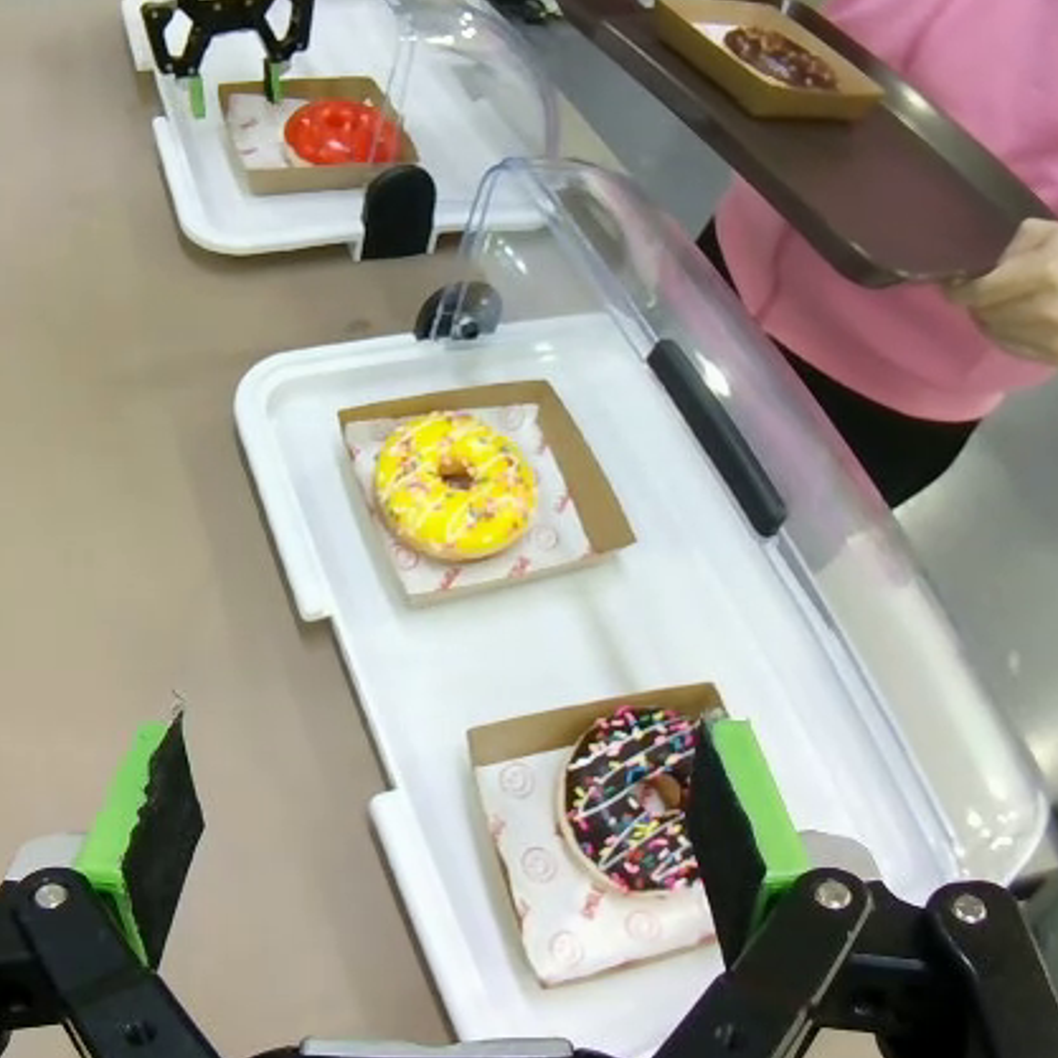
How broad is the yellow donut seen at (457, 493)? -> 9.4 centimeters
Which is nearer to us in this shot, the yellow donut seen at (457, 493) or the sprinkled donut seen at (627, 782)? -> the sprinkled donut
